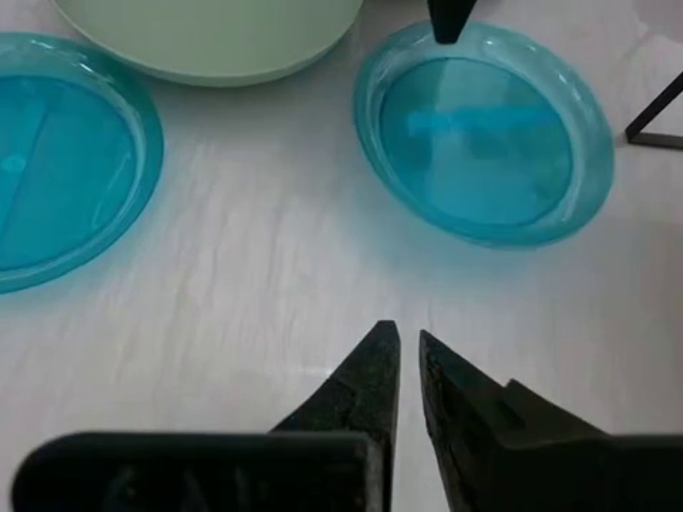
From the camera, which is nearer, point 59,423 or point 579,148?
point 59,423

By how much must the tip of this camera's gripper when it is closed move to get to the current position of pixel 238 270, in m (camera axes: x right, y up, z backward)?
(-0.069, 0.011, -0.139)

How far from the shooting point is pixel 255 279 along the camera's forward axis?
0.247 m

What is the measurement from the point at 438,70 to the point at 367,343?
0.878ft

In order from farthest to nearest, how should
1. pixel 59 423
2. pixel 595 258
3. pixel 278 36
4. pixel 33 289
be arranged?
pixel 278 36 > pixel 595 258 > pixel 33 289 > pixel 59 423

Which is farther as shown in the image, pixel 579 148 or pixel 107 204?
pixel 579 148

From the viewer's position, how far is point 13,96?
0.874ft

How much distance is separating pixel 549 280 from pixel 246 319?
0.578 ft

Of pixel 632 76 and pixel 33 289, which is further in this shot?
pixel 632 76

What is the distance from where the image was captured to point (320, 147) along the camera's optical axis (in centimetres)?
28.5

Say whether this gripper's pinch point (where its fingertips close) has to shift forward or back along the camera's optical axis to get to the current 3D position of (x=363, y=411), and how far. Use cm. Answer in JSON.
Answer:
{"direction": "back", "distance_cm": 4.4}

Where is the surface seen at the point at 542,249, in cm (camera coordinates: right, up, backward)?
(12.3, 0.4, -27.8)

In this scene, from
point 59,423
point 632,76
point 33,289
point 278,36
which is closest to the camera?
point 59,423

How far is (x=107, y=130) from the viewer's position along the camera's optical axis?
267 millimetres

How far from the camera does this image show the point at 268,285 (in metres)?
0.247

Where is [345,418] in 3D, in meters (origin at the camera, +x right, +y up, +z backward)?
(0.001, -0.022, -0.062)

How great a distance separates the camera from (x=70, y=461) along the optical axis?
0.038 m

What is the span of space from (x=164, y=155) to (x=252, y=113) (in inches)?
2.42

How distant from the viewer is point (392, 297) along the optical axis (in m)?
0.253

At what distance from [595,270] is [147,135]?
275mm

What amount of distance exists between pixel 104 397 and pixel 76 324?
0.127ft

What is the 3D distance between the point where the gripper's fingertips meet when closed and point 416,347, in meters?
0.141

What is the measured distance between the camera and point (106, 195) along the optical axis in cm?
25.2

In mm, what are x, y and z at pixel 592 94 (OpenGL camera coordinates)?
(187, 120, -335)

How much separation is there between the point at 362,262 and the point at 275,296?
5.2 centimetres

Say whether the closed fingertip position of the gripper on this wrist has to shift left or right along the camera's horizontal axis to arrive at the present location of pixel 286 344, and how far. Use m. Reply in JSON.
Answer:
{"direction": "left", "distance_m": 0.042}

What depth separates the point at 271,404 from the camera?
224 millimetres
